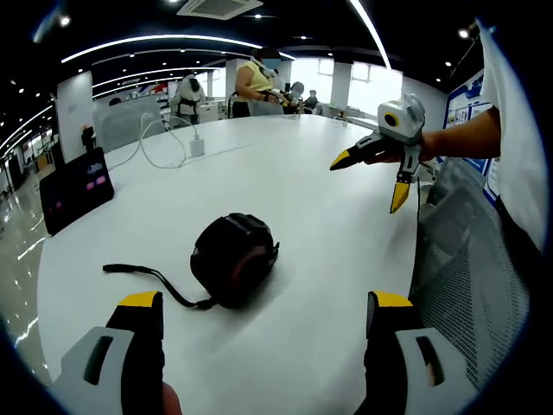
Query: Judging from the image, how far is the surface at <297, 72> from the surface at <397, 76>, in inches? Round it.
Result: My estimate is 134in.
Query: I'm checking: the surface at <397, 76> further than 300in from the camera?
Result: No
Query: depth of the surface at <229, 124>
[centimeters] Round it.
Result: Estimated at 103cm.
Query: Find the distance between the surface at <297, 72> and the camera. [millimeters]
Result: Estimated at 5015mm.
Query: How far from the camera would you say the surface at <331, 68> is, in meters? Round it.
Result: 4.25m.
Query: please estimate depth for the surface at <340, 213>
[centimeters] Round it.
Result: 34cm from the camera.
